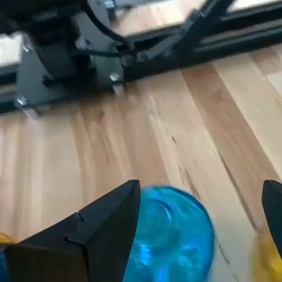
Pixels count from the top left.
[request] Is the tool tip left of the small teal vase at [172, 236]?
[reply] Nope.
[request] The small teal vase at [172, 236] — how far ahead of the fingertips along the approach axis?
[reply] About 0.007 m.
